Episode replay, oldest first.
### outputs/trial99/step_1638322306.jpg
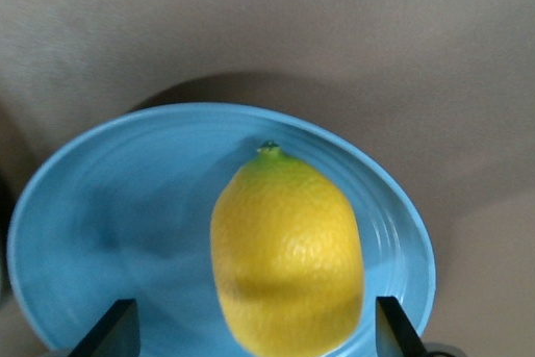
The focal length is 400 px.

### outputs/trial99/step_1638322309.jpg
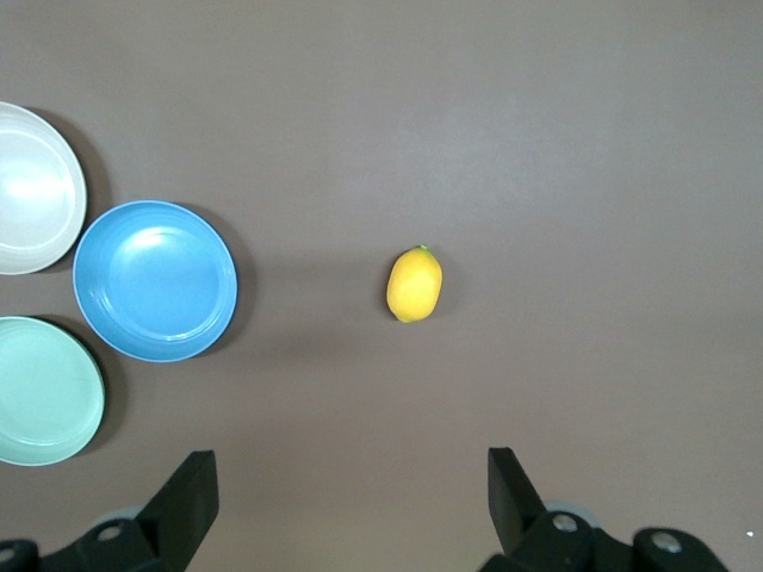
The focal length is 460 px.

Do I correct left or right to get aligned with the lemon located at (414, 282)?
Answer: right
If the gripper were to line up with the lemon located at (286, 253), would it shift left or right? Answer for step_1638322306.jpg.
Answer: right
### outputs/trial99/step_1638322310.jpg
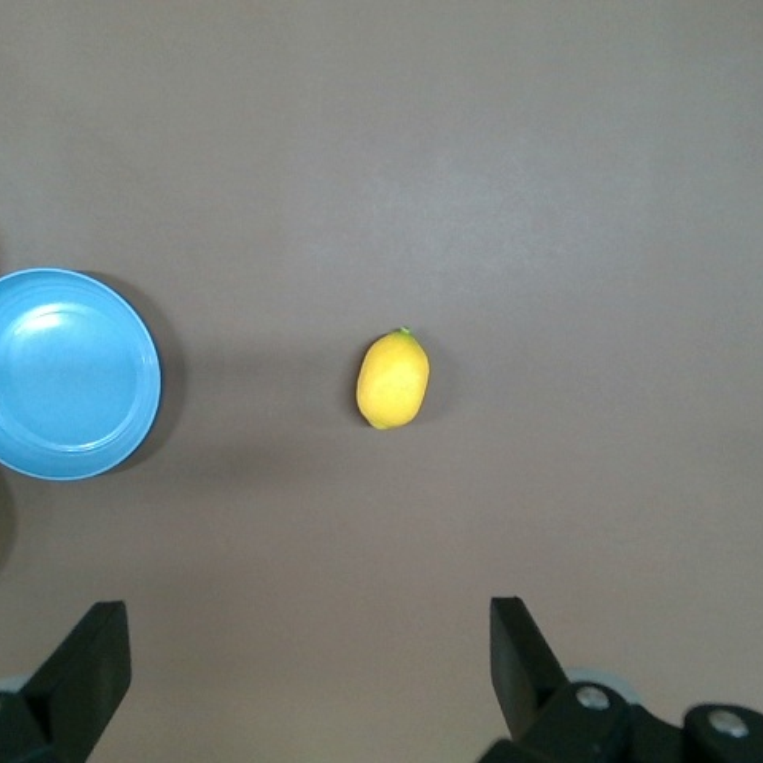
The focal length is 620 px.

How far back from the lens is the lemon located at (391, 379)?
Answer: 51.0 cm
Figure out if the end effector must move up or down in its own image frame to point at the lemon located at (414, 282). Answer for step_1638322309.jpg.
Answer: up
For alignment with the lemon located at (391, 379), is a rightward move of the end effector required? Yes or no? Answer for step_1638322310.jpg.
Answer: yes
